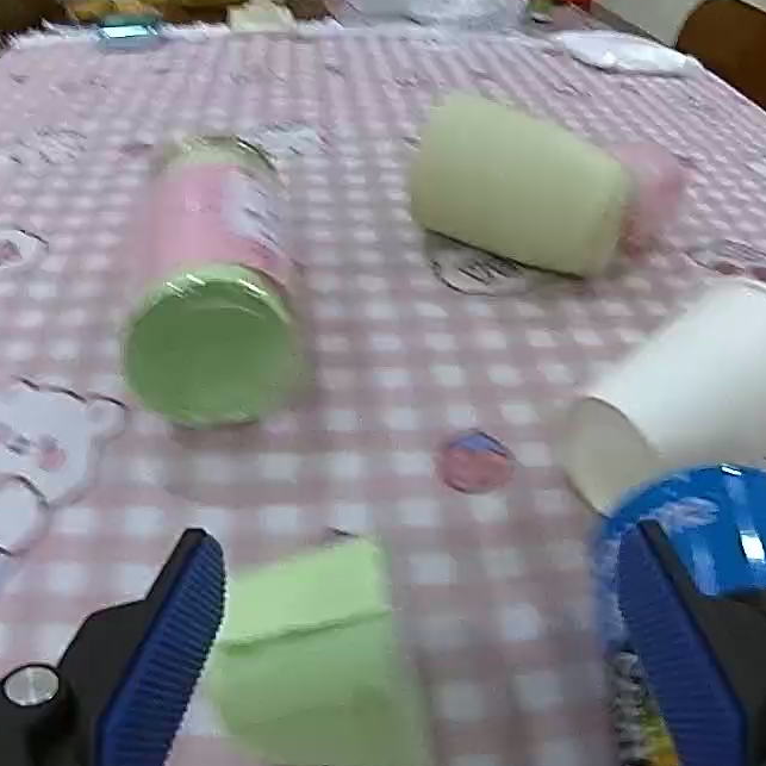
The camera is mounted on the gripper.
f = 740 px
- If the white paper cup at [732, 378] tows the green lid at [209, 346] behind it, which way is the pair heading in the image, left or right?
= right
- For someone standing across from the camera and looking straight back at it, is the white paper cup at [732, 378] to the left or right of the green lid at [209, 346]?
= left
